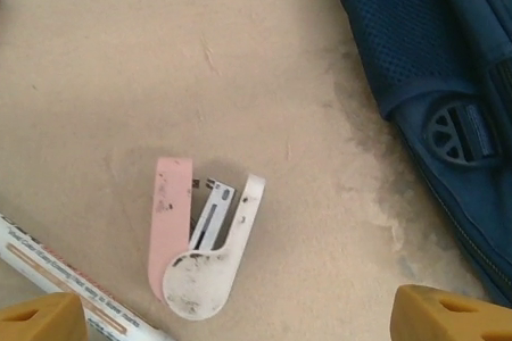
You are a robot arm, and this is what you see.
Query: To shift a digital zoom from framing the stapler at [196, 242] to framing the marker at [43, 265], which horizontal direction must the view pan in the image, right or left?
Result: left
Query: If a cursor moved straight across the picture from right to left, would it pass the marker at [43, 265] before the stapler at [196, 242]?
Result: no
